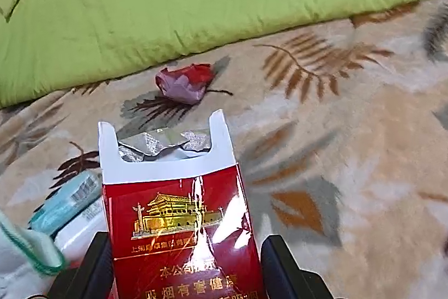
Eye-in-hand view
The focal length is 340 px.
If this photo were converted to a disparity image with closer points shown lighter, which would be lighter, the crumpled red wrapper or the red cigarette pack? The red cigarette pack
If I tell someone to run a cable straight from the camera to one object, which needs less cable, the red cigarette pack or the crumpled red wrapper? The red cigarette pack
